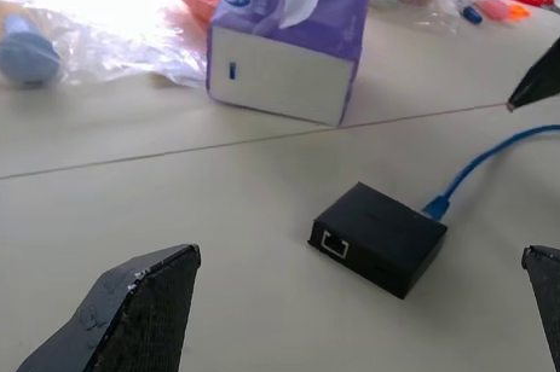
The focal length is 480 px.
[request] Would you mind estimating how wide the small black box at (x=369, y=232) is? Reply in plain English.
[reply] Roughly 0.054 meters.
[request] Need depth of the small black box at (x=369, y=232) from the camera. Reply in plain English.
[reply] It's 0.232 meters away.
